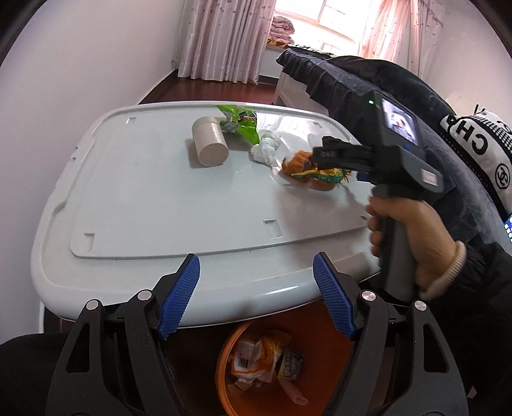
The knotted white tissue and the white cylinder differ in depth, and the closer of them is the white cylinder.
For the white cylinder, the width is 4.5 cm.
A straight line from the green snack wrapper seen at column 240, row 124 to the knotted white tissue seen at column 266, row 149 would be 6.0 cm long.
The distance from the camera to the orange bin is 32.4 cm.
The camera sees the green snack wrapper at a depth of 29.8 cm.
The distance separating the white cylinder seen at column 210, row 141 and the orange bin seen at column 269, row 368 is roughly 46.0 cm.
